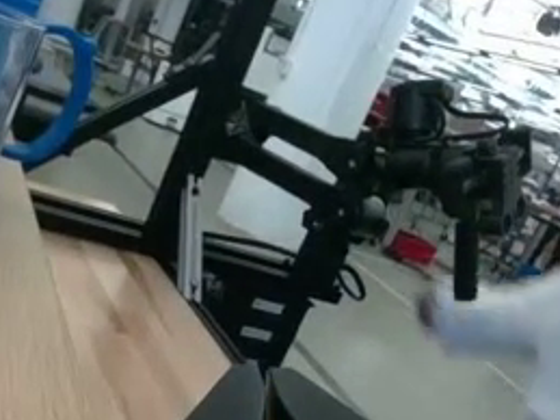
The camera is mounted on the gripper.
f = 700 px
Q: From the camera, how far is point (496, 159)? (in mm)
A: 882 mm
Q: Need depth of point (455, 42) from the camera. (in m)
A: 5.220 m
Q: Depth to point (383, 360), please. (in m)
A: 2.771 m
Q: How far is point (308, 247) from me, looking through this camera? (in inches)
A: 36.2 in
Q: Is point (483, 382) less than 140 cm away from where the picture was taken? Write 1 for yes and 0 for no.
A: 0
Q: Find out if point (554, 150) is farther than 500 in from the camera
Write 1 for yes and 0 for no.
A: 0
